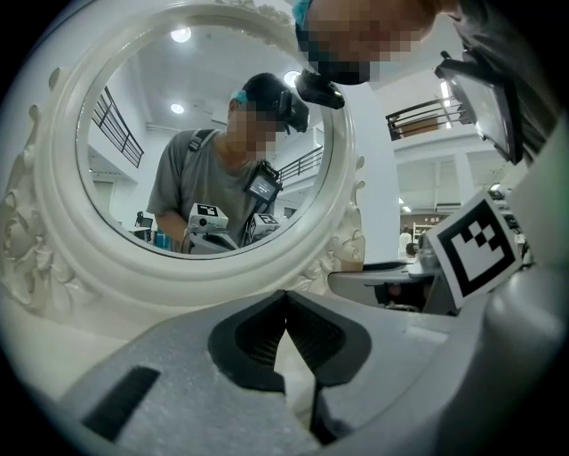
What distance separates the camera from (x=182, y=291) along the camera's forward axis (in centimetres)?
9.8

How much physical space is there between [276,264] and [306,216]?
9.2 centimetres

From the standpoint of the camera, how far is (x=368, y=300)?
12.3cm

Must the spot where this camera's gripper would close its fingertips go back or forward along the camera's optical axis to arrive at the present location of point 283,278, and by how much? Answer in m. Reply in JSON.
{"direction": "forward", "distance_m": 0.051}

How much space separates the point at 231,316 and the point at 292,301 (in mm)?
47

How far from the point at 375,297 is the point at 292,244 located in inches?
4.48

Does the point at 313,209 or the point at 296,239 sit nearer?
the point at 296,239

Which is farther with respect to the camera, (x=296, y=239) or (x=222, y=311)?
(x=296, y=239)

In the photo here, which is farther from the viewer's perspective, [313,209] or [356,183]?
[356,183]

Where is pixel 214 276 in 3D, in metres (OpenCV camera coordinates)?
(-0.069, 0.050, 0.119)

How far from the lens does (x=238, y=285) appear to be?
0.13m

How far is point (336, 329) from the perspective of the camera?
0.180ft

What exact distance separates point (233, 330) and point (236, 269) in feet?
0.28

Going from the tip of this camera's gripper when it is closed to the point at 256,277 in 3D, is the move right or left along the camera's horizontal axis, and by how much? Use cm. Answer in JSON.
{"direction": "left", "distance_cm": 3.9}

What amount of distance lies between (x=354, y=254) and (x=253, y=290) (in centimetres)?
19.1

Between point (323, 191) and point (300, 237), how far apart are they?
0.352 ft

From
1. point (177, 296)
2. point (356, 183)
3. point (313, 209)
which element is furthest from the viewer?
point (356, 183)

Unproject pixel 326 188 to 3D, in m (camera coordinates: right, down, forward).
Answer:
(0.076, -0.070, 0.234)

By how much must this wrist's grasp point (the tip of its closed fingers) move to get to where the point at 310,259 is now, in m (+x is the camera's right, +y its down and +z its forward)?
(0.028, -0.007, 0.073)

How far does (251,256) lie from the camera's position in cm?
15.1

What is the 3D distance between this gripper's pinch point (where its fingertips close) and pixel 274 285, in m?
0.05

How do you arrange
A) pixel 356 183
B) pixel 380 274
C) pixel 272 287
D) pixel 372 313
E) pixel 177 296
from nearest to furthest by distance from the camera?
pixel 372 313, pixel 177 296, pixel 380 274, pixel 272 287, pixel 356 183

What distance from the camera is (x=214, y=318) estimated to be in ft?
0.20

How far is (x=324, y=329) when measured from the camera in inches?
2.44

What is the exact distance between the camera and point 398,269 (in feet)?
0.42

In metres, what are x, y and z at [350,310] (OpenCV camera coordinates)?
(0.040, 0.051, 0.069)

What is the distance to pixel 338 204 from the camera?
0.716 feet
